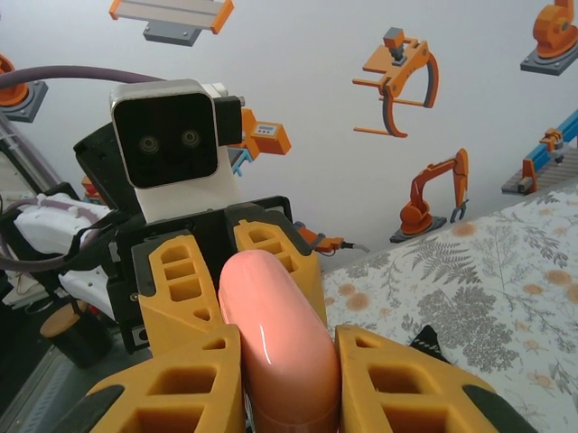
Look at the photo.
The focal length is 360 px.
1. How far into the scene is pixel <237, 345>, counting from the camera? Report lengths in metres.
approximately 0.080 metres
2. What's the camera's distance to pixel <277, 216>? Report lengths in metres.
approximately 0.171 metres
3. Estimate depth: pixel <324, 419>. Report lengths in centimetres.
approximately 7.5 centimetres
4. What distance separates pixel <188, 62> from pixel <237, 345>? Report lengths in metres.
approximately 0.598 metres
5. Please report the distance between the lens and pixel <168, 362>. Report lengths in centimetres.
approximately 7.2 centimetres
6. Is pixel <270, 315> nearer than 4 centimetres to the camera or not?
nope
